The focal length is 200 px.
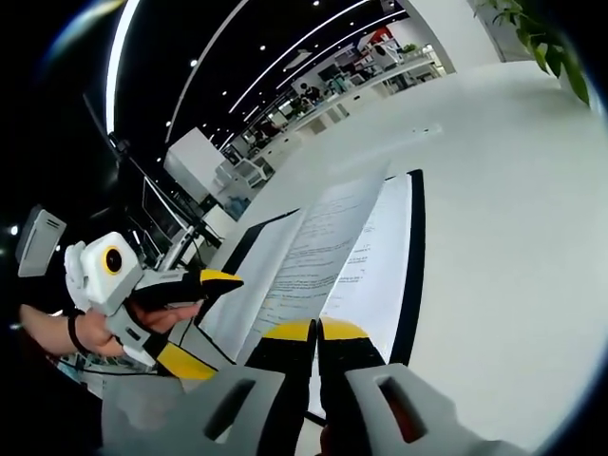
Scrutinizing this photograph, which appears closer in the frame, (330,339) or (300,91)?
(330,339)

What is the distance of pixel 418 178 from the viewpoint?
9.48 inches

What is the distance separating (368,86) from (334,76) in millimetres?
3608

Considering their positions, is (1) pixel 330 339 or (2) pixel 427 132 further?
(2) pixel 427 132

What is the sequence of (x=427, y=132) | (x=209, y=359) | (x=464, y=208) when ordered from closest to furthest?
(x=464, y=208)
(x=209, y=359)
(x=427, y=132)

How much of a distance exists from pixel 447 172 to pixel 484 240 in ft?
0.394

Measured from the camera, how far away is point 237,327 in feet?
0.857

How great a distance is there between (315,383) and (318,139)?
3.125ft

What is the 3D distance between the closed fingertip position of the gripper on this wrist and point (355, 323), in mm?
47

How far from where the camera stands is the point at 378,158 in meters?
0.358

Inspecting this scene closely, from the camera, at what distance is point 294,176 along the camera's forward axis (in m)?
0.649

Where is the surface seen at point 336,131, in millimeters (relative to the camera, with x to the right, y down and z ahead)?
(105, -426, 766)

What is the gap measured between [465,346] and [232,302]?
1.146ft

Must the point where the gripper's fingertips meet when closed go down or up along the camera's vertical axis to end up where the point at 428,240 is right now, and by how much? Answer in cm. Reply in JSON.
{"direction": "up", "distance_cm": 5.4}

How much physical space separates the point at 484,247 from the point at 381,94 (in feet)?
8.275

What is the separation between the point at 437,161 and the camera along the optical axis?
0.236m

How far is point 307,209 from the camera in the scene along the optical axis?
393mm

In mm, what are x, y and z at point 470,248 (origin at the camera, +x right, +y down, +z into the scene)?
(138, 14, 134)

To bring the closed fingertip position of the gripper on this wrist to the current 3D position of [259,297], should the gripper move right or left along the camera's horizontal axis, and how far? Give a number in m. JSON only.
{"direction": "left", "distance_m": 0.081}

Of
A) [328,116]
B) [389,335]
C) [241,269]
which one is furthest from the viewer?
[328,116]

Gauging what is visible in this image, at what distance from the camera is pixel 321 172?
505mm

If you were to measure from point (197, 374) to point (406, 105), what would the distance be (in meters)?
0.740

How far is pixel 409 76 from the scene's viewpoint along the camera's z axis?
2634 mm

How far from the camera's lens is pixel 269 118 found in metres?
4.701

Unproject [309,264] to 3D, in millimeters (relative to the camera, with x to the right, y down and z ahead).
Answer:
(-3, 41, 255)

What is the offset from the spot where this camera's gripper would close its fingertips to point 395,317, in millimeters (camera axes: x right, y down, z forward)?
(62, 6, 13)

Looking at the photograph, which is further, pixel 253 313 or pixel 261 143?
pixel 261 143
